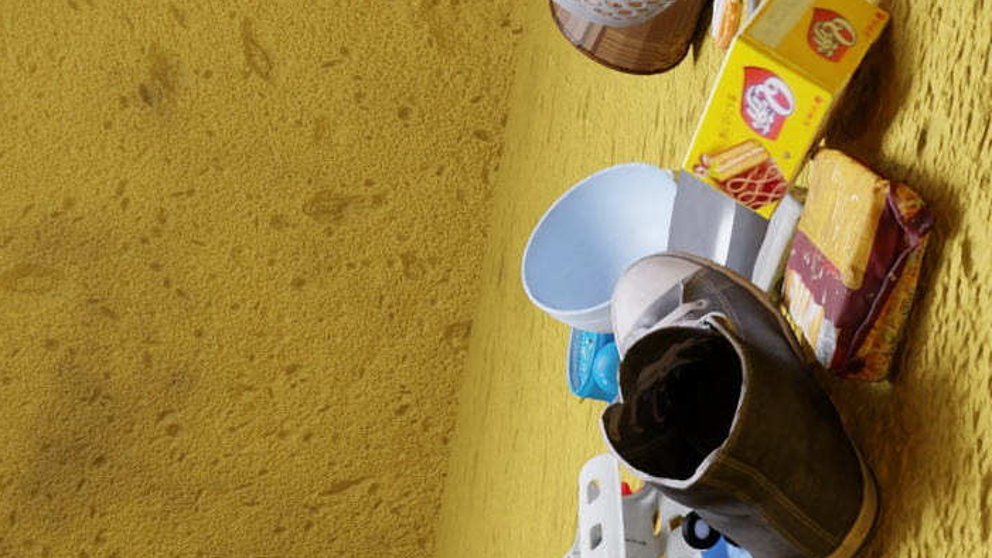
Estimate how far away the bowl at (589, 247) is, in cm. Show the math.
Opposite edges: (650, 164), (550, 316)
True span ≈ 14.8 cm
Apparent span = √((650 − 550)² + (316 − 164)²) = 182 px
Focal length ≈ 1300 px
Distance = focal length × true span ÷ apparent span = 1300 × 14.8 ÷ 182 = 105.7 cm
